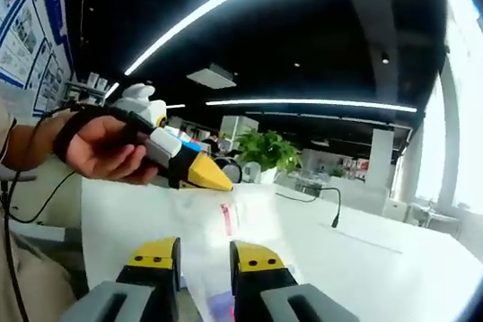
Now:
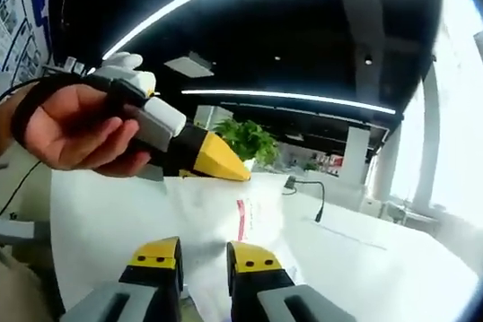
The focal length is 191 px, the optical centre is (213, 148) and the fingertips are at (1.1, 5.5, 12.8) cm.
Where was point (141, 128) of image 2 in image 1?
[148, 152]
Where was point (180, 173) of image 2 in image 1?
[180, 184]
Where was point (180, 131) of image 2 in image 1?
[176, 153]
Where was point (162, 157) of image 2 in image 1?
[167, 171]
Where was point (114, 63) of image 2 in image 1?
[130, 95]
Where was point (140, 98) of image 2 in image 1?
[149, 127]
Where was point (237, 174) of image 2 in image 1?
[221, 185]
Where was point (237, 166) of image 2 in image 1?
[220, 179]
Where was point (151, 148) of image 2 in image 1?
[158, 164]
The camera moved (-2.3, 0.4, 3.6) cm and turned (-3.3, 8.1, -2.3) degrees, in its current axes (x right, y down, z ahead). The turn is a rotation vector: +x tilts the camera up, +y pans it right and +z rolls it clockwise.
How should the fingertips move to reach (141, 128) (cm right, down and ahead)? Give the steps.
Same point in image 1: (148, 152)
Lens distortion: too large to triangulate
Depth ≈ 13.5 cm
Right of the camera ≈ -5.4 cm
Down from the camera ≈ -1.5 cm
From the fingertips = (right, down, depth) - fingertips = (-5.4, -1.5, 13.5) - (1.1, 5.5, 12.8) = (-6.5, -7.0, 0.7) cm
Between the fingers? no
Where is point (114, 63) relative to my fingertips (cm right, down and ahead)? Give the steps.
Same point in image 1: (130, 95)
Lens distortion: too large to triangulate
Depth ≈ 17.3 cm
Right of the camera ≈ -10.8 cm
Down from the camera ≈ -9.4 cm
From the fingertips = (right, down, depth) - fingertips = (-10.8, -9.4, 17.3) - (1.1, 5.5, 12.8) = (-11.9, -14.9, 4.5) cm
Between the fingers? no
